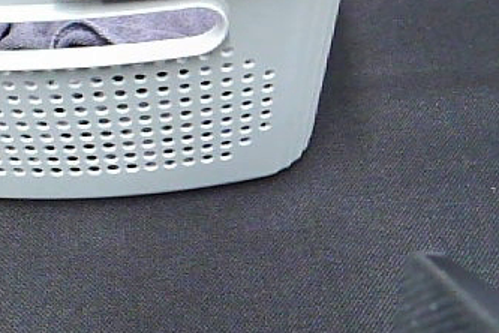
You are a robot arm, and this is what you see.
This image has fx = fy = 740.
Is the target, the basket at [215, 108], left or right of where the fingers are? right
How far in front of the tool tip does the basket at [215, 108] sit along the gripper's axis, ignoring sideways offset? 9.4in
